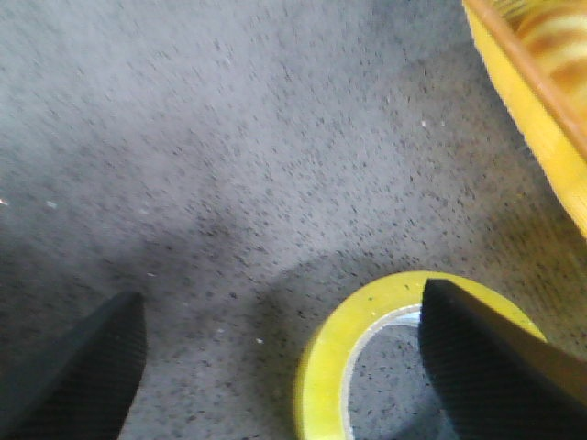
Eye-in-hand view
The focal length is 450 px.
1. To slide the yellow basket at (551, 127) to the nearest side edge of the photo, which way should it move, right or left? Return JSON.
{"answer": "right"}
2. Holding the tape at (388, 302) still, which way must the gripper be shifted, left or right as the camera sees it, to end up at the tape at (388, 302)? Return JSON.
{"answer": "right"}
